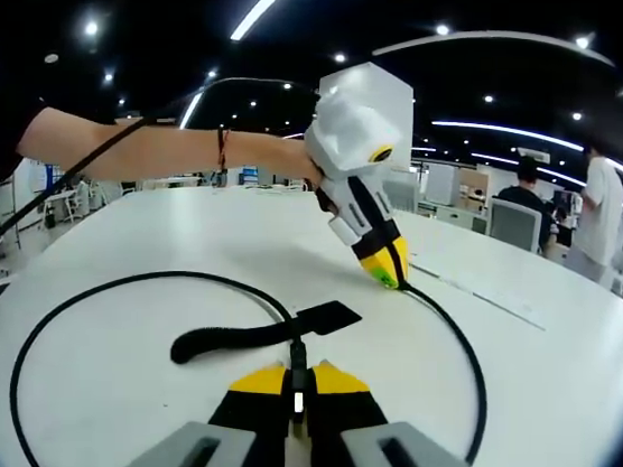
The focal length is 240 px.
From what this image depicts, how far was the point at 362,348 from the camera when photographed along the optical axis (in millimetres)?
145

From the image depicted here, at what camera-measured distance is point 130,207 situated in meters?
0.641

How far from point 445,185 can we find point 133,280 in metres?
2.356

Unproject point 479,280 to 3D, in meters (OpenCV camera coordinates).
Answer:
(0.243, 0.062, 0.274)

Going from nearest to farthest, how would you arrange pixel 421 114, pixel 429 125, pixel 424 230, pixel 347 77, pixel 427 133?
pixel 424 230 < pixel 347 77 < pixel 421 114 < pixel 429 125 < pixel 427 133

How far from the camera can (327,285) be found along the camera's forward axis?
23.9 cm

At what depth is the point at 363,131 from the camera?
185 millimetres

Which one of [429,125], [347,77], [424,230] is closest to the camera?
[424,230]

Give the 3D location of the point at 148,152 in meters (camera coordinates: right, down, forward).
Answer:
(-0.178, -0.094, 0.206)

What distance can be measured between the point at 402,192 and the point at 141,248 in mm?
2388

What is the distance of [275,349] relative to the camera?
0.452ft

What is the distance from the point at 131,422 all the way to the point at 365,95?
311.8 cm

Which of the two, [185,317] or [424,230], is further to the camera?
[424,230]

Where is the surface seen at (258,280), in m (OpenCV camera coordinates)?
(-0.054, 0.048, 0.235)

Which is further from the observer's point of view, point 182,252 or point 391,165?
point 391,165

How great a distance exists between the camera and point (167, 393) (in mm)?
85

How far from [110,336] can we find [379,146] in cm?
26.3

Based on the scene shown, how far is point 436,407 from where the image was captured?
0.092 metres

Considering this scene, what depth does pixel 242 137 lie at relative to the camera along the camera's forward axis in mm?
244

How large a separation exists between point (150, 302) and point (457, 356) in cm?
25.3

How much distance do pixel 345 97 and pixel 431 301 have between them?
0.205 meters

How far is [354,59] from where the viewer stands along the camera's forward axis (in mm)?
2506

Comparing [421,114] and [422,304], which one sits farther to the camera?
[421,114]
